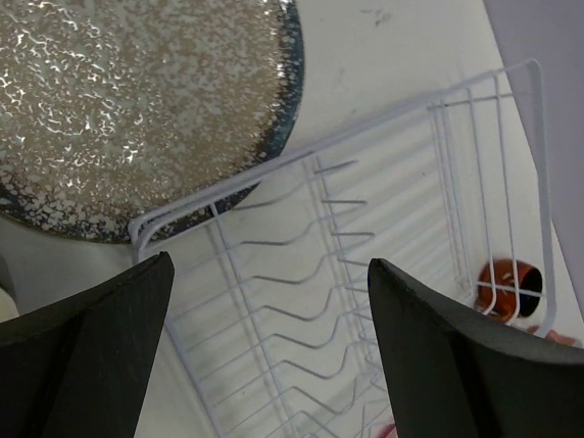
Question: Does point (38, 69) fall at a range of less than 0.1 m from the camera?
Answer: No

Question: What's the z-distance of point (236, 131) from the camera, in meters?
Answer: Roughly 0.324 m

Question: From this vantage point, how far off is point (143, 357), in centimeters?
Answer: Roughly 12.2 cm

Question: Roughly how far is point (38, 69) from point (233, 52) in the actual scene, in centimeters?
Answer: Roughly 13.8 cm

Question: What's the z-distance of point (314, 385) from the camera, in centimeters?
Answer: Roughly 42.2 cm

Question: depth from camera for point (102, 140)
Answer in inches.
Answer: Roughly 10.6 in

